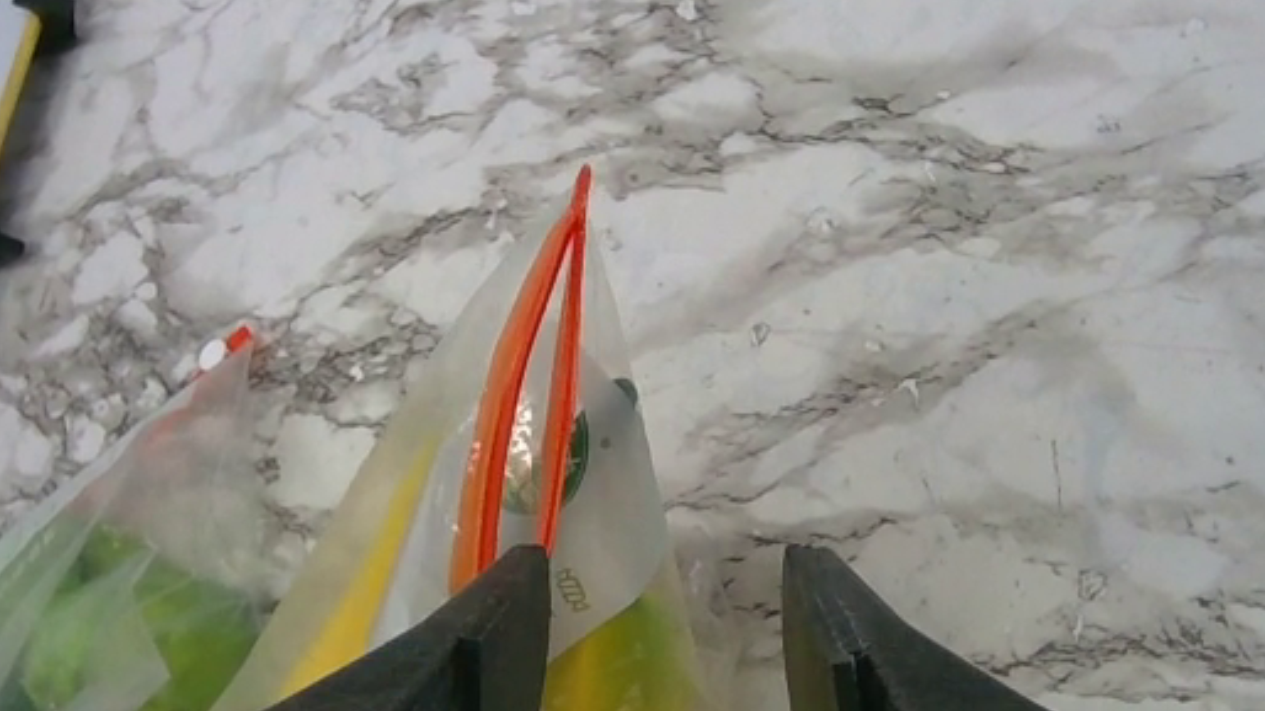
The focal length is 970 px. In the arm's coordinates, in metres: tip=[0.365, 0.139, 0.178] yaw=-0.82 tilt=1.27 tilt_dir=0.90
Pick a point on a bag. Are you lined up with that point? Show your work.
Bag: pixel (104, 623)
Going straight down, the gripper lands at: (904, 676)
Error right in the picture ≈ -0.232 m
Error up in the picture ≈ 0.018 m
Picture right, in the arm's axes = (cos(yaw), sin(yaw)) = (cos(-0.82), sin(-0.82)) = (0.682, -0.731)
Picture up, in the arm's axes = (-sin(yaw), cos(yaw)) = (0.731, 0.682)
Move = error right × picture right + error up × picture up = -0.232 × (0.682, -0.731) + 0.018 × (0.731, 0.682) = (-0.145, 0.182) m
Target = tip + move = (0.365, 0.139) + (-0.145, 0.182) = (0.220, 0.321) m
Length of the move = √((-0.145)² + 0.182²) = 0.233 m
Lined up (within 0.02 m)? 0.233 ≥ 0.02, so no
